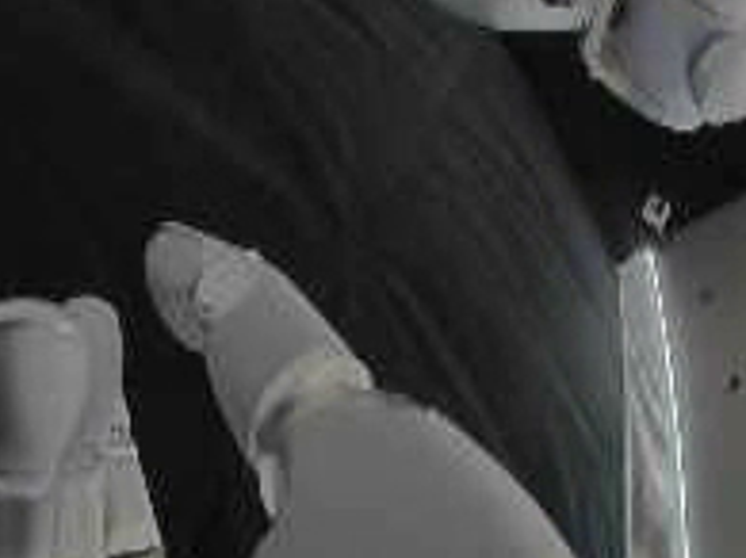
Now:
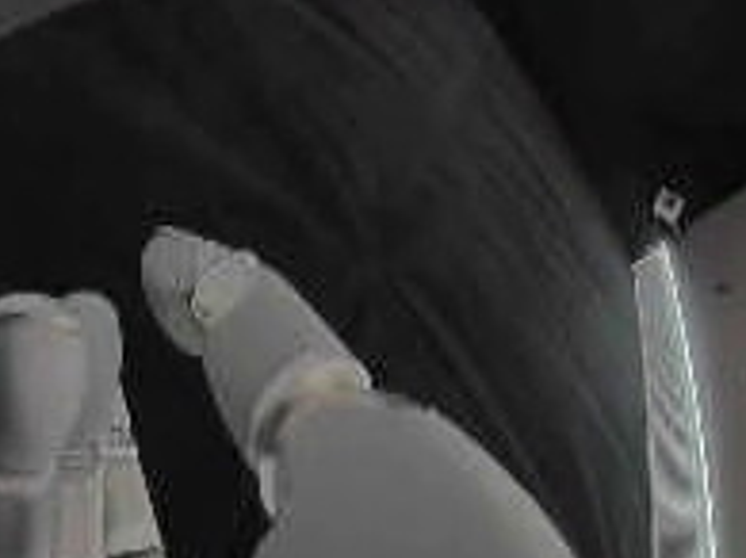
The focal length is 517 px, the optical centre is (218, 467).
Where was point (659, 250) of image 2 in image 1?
[645, 254]
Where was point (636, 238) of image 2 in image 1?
[623, 241]
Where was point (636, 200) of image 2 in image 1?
[625, 204]
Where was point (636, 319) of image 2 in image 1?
[620, 321]
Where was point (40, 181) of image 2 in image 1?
[18, 139]
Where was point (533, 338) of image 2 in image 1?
[515, 331]
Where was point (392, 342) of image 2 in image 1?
[371, 324]
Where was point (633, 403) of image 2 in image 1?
[613, 405]
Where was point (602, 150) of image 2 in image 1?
[593, 152]
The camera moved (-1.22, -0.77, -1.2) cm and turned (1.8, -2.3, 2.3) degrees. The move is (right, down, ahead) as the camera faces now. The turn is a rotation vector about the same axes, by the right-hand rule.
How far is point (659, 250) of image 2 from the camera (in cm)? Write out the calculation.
Match in image 1: (645, 254)
Lens distortion: too large to triangulate
Depth by eye ~ 206.3 cm
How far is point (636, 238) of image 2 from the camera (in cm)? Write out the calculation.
Match in image 1: (623, 241)
Lens distortion: too large to triangulate
Depth by eye ~ 217.0 cm
